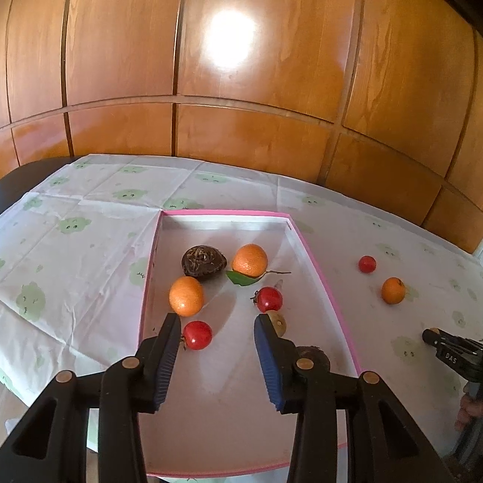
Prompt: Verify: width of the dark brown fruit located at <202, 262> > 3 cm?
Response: Yes

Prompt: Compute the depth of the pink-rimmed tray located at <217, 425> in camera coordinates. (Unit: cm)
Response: 15.0 cm from the camera.

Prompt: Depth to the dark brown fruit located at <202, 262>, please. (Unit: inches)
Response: Looks like 9.7 in.

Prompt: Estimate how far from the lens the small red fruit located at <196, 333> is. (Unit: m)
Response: I'd estimate 0.188 m.

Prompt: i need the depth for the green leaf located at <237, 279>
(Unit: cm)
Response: It's about 25.2 cm away.

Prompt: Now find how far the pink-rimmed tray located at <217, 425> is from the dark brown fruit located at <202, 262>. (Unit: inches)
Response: approx 6.4 in

